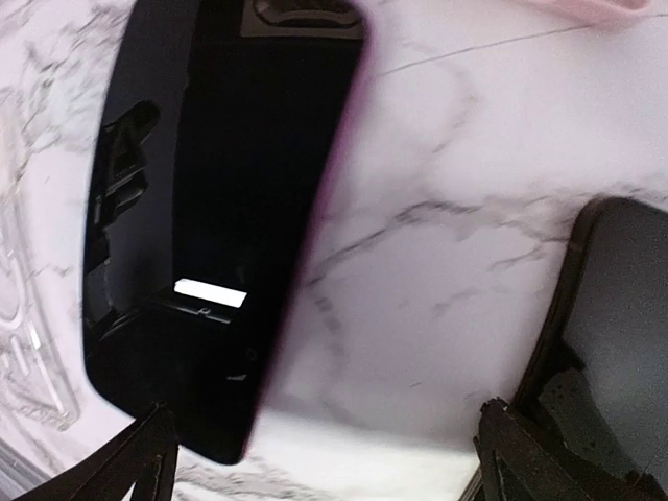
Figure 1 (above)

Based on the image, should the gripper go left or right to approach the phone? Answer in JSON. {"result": "left"}
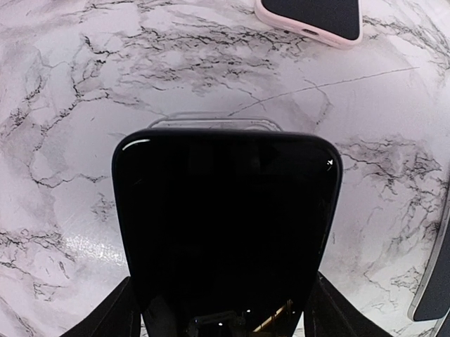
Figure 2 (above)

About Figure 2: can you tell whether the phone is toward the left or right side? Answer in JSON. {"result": "right"}
